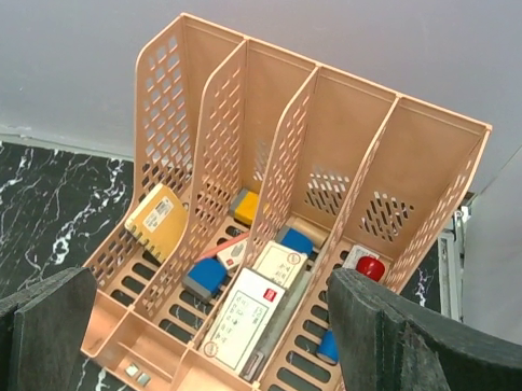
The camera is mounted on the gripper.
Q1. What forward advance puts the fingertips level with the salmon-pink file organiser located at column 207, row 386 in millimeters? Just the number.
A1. 90

